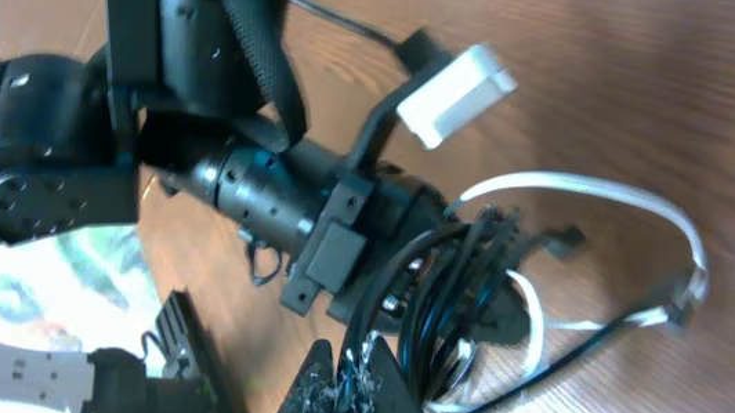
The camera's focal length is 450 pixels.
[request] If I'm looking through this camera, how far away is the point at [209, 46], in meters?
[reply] Approximately 0.166 m.
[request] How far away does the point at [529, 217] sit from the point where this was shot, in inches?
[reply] The point at [529, 217] sits about 13.5 in away.
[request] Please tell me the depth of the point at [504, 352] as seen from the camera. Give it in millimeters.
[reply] Around 320 mm.
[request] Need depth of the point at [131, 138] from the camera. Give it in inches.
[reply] It's roughly 7.3 in from the lens.
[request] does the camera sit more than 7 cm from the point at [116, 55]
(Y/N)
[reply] Y
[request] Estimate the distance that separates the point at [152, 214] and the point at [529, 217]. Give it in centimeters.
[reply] That's roughly 75.9 cm.
